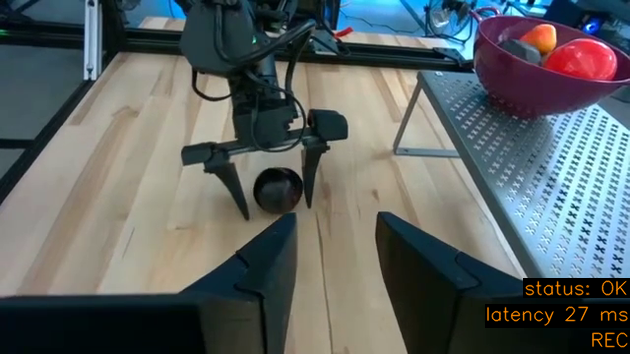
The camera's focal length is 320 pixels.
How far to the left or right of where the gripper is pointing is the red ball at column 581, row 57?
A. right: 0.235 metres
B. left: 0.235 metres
A.
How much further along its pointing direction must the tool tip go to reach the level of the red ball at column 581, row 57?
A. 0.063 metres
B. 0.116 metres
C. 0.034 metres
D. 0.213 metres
D.
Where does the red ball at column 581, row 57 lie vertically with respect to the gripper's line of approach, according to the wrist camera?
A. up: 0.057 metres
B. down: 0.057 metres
A.
